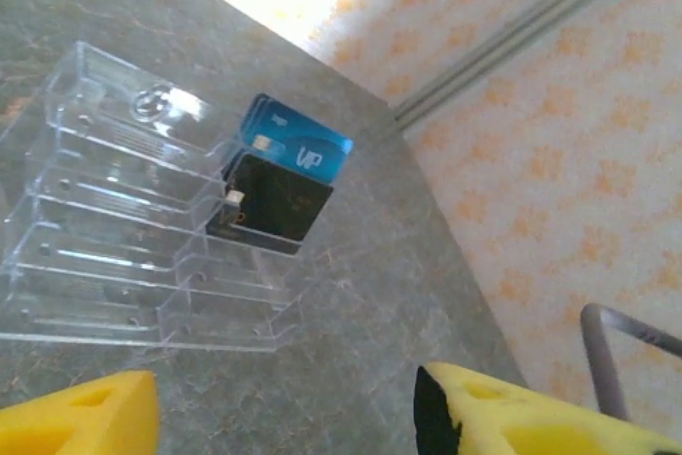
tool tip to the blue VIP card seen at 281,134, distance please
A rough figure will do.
25 centimetres
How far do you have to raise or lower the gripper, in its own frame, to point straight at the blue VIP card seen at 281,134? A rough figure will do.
4 centimetres down
